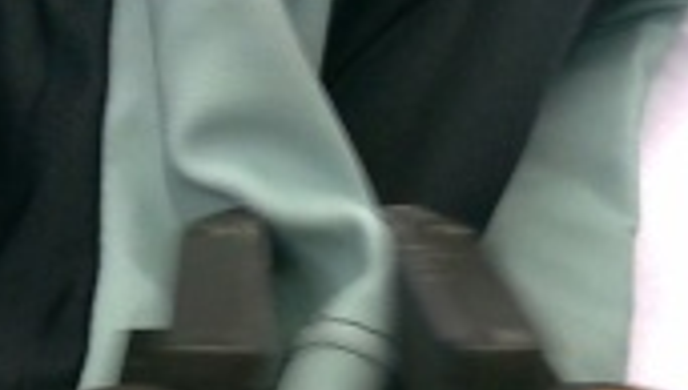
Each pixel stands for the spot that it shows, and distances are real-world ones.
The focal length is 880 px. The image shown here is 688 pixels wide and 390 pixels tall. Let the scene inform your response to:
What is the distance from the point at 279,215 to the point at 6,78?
60mm

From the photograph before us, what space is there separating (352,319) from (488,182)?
0.153 feet

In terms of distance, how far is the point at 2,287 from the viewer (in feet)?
0.397

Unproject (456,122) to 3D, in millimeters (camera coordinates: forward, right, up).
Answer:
(138, 17, 11)

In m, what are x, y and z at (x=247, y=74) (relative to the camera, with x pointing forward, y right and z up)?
(0.119, -0.013, 0.016)

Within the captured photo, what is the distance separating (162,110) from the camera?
0.127 meters

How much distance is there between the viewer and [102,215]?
12.7cm

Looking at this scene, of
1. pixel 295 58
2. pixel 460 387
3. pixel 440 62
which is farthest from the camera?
pixel 440 62

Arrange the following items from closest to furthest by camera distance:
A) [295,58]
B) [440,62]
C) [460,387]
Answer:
[460,387], [295,58], [440,62]

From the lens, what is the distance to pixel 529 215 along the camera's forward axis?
0.157m

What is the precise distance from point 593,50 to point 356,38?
0.057m

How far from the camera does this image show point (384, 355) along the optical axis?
0.310 ft

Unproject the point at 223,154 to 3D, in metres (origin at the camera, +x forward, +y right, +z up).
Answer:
(0.118, -0.016, 0.005)

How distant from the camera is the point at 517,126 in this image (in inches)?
5.50

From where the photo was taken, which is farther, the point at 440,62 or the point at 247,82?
the point at 440,62

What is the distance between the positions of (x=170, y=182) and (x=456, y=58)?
0.051 metres

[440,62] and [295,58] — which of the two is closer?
[295,58]

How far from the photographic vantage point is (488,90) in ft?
0.463

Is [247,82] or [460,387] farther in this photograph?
[247,82]

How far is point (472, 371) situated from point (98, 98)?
0.083 meters

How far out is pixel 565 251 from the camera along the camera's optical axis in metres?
0.149

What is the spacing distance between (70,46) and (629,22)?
108 millimetres

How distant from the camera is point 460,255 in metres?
0.098
